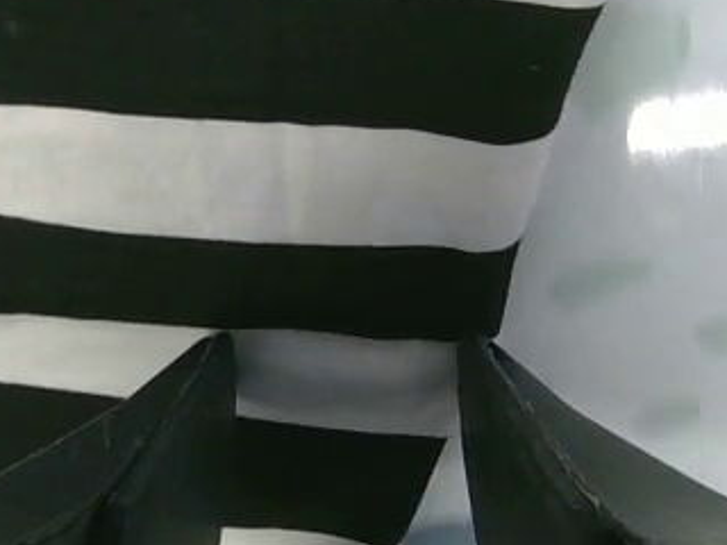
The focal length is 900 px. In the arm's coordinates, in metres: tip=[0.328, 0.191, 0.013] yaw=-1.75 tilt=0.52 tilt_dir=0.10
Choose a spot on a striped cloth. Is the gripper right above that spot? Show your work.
Striped cloth: at (67, 35)
Spot straight below the gripper: (346, 359)
Error right in the image ≈ -0.038 m
Error up in the image ≈ 0.054 m
Image right, in the arm's axes = (cos(yaw), sin(yaw)) = (cos(-1.75), sin(-1.75)) = (-0.178, -0.984)
Image up, in the arm's axes = (-sin(yaw), cos(yaw)) = (0.984, -0.178)
Move = error right * image right + error up * image up = -0.038 * (-0.178, -0.984) + 0.054 * (0.984, -0.178) = (0.060, 0.028) m
Target = tip + move = (0.328, 0.191) + (0.060, 0.028) = (0.388, 0.219) m
Distance to move = sqrt(0.060^2 + 0.028^2) = 0.066 m
Lined up (within 0.02 m)? 0.066 >= 0.02, so no
